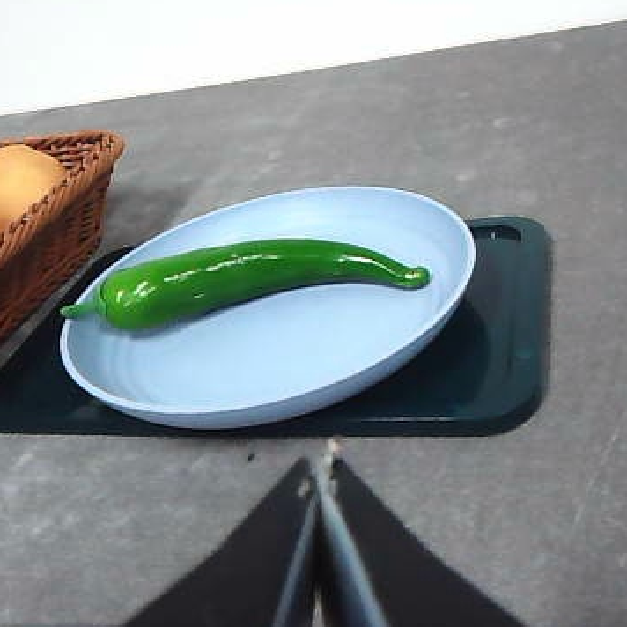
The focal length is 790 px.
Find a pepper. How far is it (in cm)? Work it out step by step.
Position in the image: (166, 291)
Opposite edges: (84, 301), (387, 256)
Apparent span = √((387 − 84)² + (301 − 256)²) = 306 px
Real span ≈ 15.0 cm
Distance from the camera = focal length × real span / apparent span = 790 × 15.0 / 306 = 38.7 cm
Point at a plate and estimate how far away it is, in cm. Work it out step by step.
Position in the image: (282, 354)
Opposite edges: (68, 369), (475, 247)
Apparent span = √((475 − 68)² + (369 − 247)²) = 425 px
Real span ≈ 18.9 cm
Distance from the camera = focal length × real span / apparent span = 790 × 18.9 / 425 = 35.1 cm
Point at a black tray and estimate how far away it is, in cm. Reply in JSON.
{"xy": [478, 379], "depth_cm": 32.0}
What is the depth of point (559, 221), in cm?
41.8
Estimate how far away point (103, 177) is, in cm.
49.1
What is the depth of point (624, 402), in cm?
30.0
